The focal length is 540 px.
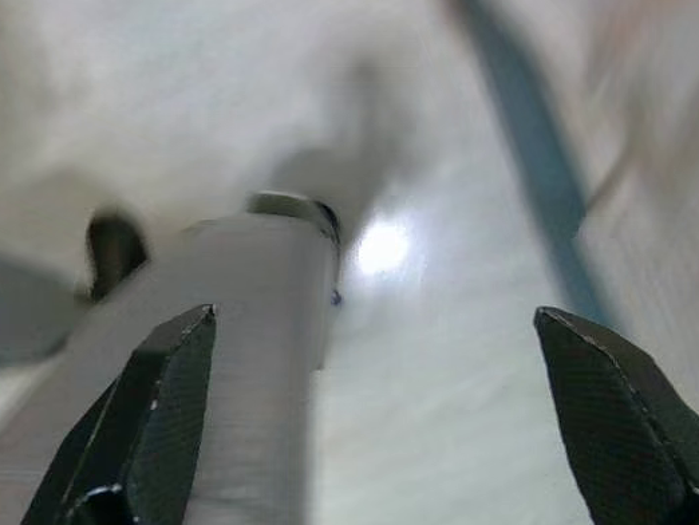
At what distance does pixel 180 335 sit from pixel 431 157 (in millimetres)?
525

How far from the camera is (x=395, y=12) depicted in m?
0.581

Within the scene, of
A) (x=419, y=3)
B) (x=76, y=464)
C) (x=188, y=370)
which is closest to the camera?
(x=76, y=464)

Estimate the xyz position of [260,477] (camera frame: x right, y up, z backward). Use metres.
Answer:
(-0.018, -0.044, -0.111)

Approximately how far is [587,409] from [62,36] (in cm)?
69.0

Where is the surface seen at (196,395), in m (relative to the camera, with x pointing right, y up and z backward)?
(-0.028, -0.024, -0.098)

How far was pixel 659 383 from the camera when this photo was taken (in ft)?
0.268

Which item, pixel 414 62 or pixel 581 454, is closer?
pixel 581 454

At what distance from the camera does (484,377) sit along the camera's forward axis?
60.6cm

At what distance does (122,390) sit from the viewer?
0.081 metres

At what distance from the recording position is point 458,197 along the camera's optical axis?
59.1cm

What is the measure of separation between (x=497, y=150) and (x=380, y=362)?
26.4cm

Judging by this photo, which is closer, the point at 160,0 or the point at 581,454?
the point at 581,454

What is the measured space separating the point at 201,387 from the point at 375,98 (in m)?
0.530

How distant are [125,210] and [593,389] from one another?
60.1 cm

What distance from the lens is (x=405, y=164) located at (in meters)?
0.592

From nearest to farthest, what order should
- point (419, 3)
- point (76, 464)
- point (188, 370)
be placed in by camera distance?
point (76, 464) → point (188, 370) → point (419, 3)

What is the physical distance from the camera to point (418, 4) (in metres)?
0.579

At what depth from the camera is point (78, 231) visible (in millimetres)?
614

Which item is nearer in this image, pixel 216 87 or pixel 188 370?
pixel 188 370

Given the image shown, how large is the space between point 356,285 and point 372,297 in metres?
0.022

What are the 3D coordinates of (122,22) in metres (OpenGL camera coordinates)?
(-0.257, 0.272, -0.598)

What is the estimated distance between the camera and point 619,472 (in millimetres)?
83
